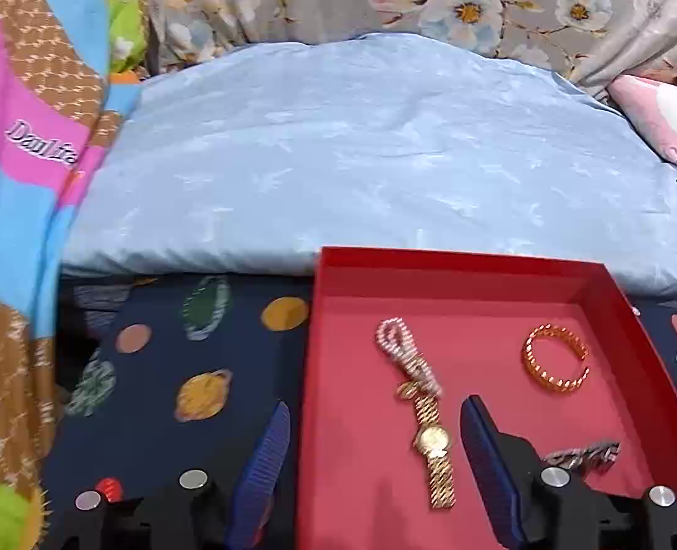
(1) From the camera, how far is the tray located at 630,340?
Solution: 227mm
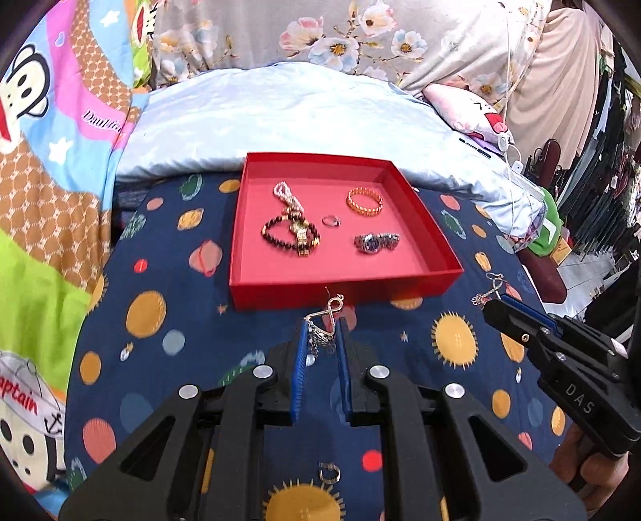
(2) From the camera, how far is the red tray located at 341,289?
Solution: 222mm
